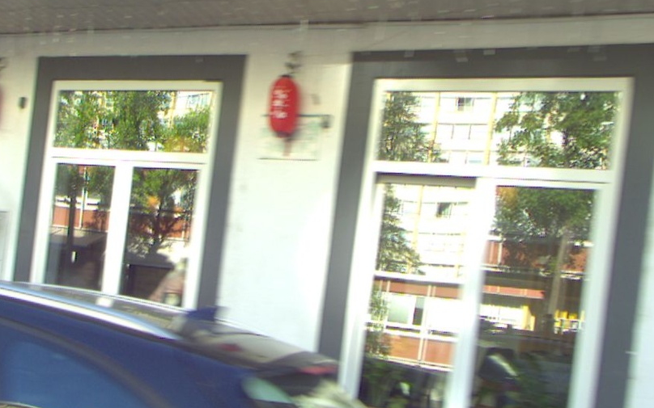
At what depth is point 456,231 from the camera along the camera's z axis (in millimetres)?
11389

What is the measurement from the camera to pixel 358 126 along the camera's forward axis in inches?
257

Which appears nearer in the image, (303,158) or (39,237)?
(303,158)

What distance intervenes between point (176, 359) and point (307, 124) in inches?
177

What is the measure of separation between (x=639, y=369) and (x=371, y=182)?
2.23 m

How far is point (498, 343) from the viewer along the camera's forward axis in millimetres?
11045

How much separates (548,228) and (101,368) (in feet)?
30.9

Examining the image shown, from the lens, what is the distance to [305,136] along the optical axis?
6643 mm

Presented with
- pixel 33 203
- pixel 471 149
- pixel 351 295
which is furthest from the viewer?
pixel 471 149

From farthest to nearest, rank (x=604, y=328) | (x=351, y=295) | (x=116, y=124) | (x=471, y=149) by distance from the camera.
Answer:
(x=116, y=124), (x=471, y=149), (x=351, y=295), (x=604, y=328)

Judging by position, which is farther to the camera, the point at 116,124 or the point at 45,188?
the point at 116,124

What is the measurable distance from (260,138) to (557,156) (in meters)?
5.06

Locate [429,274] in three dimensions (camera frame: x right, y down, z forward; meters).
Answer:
(1.35, 0.95, 11.40)

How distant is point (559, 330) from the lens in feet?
35.2

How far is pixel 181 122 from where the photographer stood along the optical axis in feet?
37.4

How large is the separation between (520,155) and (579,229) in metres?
2.69

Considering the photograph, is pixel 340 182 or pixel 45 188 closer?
pixel 340 182

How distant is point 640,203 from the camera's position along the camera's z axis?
588 centimetres

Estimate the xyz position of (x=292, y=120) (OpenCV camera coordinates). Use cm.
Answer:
(-30, -63, 655)

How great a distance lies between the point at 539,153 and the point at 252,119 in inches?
198

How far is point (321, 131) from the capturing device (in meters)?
6.59

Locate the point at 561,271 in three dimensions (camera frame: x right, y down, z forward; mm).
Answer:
(2867, 852, 10810)

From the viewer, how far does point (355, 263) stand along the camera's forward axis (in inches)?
251
